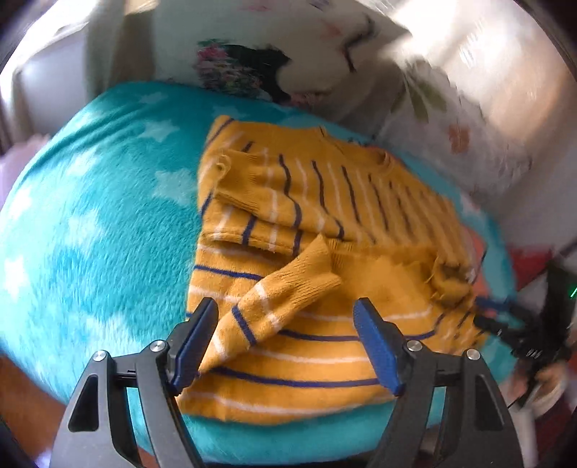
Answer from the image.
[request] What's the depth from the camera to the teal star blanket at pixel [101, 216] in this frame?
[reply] about 6.4 in
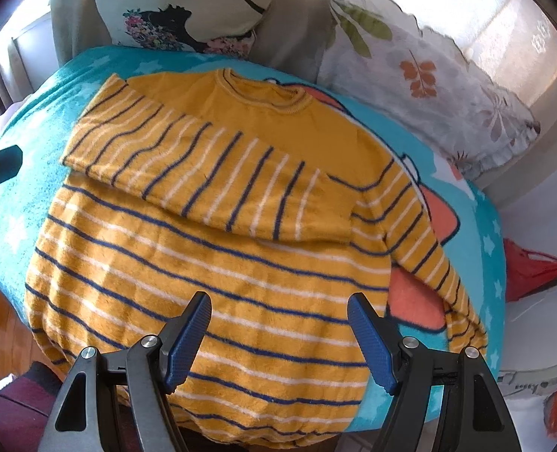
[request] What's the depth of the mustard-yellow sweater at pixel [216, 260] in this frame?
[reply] about 7.9 in
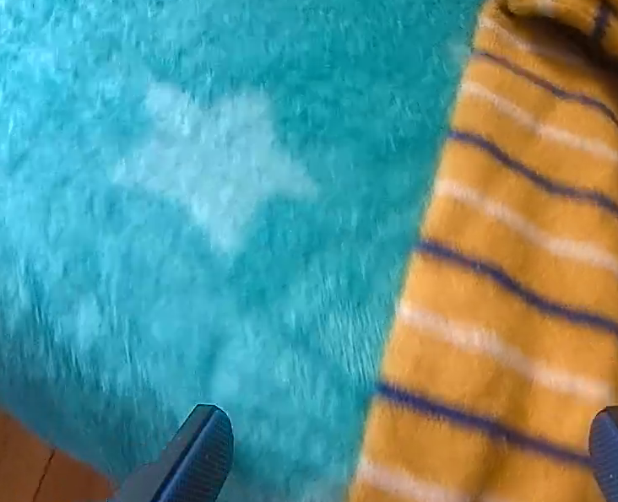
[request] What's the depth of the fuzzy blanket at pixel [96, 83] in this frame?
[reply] about 6.0 in
